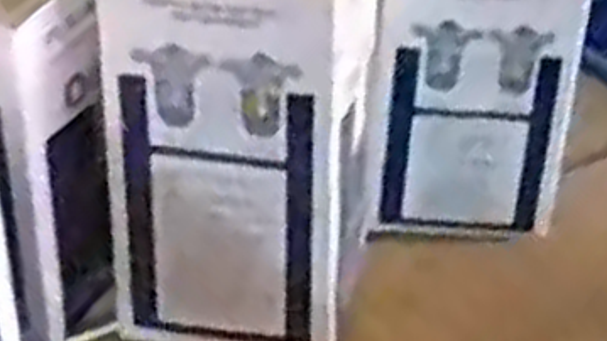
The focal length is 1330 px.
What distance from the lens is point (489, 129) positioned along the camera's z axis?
0.574 meters

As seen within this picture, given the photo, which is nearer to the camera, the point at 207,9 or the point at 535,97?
the point at 207,9

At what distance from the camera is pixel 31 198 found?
1.640ft

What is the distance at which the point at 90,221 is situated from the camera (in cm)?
52.4

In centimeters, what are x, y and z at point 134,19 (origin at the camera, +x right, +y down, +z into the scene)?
(-5.8, -5.3, 47.2)

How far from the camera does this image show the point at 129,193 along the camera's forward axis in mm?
507

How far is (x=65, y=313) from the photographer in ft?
1.764

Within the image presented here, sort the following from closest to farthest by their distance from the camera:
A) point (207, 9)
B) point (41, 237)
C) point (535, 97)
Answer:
point (207, 9) < point (41, 237) < point (535, 97)

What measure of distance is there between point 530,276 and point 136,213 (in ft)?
0.582

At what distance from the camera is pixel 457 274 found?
0.577m

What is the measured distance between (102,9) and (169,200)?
76 millimetres

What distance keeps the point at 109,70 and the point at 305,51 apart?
2.92 inches

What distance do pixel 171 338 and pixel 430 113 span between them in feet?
0.472

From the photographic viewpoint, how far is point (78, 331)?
543 mm

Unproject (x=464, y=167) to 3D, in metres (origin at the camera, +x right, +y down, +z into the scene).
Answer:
(0.070, -0.001, 0.583)

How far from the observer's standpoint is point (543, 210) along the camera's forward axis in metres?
0.599

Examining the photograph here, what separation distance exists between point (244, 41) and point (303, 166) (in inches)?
2.05

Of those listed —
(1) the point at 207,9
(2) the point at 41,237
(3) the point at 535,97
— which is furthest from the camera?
(3) the point at 535,97

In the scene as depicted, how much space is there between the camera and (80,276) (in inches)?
21.12

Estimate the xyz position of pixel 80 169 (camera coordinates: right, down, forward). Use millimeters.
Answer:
(-83, 0, 513)

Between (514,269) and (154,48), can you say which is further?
(514,269)

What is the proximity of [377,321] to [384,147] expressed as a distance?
78 millimetres
